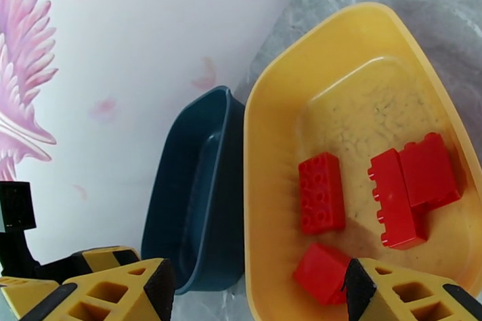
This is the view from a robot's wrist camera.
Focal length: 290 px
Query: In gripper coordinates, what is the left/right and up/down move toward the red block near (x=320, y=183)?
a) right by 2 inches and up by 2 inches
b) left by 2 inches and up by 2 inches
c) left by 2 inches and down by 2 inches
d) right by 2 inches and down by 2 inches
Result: d
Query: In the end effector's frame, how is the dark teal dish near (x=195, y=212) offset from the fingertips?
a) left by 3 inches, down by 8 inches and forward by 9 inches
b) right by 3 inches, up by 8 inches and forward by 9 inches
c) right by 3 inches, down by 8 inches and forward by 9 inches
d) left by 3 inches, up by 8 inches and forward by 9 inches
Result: a
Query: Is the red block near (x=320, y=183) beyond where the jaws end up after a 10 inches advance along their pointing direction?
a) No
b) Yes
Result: a
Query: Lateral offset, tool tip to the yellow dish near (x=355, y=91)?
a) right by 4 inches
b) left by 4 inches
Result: a
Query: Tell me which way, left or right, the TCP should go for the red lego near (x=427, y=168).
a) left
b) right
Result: b
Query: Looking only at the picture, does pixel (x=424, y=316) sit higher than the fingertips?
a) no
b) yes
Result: a
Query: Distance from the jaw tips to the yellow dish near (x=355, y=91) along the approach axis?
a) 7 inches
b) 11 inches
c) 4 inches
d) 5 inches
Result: a
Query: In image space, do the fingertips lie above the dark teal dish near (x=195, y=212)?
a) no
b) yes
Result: a
